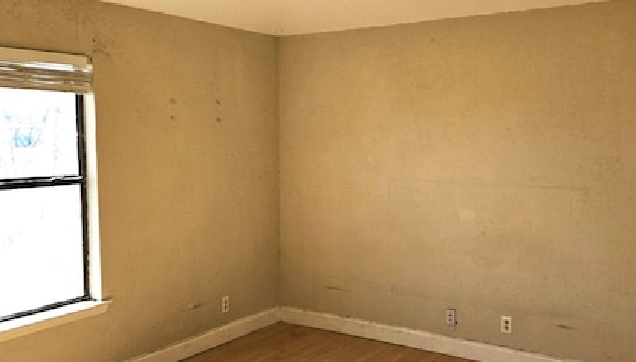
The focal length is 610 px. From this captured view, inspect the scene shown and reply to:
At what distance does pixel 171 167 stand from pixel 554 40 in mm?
2545

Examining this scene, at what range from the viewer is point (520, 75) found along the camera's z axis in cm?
373

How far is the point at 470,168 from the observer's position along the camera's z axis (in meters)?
3.99

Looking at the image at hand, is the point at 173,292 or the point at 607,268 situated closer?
the point at 607,268

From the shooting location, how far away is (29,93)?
3446 mm

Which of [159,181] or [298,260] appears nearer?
[159,181]

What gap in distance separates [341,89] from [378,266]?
135cm

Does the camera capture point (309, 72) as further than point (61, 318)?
Yes

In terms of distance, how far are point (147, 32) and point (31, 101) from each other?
820mm

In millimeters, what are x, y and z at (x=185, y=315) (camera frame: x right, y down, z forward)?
(-897, 917, 4227)

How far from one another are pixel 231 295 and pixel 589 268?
251cm

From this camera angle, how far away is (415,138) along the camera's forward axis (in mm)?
4221

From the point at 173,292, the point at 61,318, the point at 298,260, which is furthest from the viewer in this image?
the point at 298,260

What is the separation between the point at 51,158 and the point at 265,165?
65.4 inches

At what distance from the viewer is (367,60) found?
4.40m

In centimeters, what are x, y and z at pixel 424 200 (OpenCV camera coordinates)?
(74, 14, 422)

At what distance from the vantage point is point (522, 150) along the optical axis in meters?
3.76

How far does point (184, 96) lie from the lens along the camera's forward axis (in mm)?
4120

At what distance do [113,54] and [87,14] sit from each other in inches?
10.3

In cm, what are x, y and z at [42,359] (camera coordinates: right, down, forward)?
(-151, 98, 345)

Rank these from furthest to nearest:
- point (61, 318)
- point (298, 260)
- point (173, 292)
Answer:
1. point (298, 260)
2. point (173, 292)
3. point (61, 318)

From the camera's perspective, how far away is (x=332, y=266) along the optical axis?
15.5 feet

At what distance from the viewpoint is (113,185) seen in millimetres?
3741
